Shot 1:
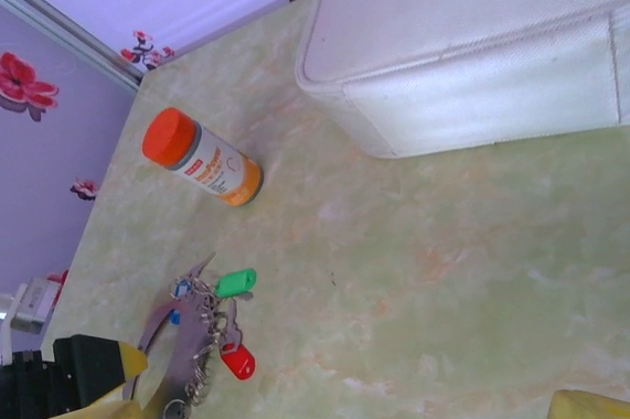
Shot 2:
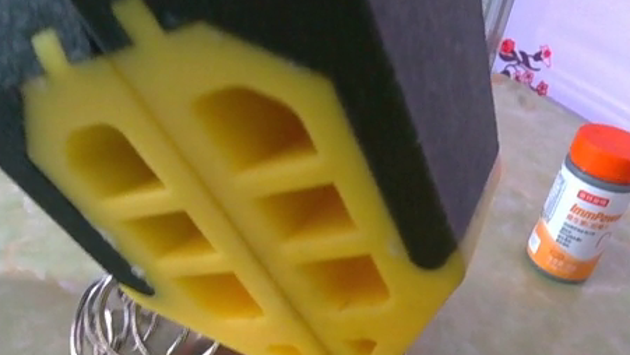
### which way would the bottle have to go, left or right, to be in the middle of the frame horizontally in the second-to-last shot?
Right

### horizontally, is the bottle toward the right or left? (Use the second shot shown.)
Right

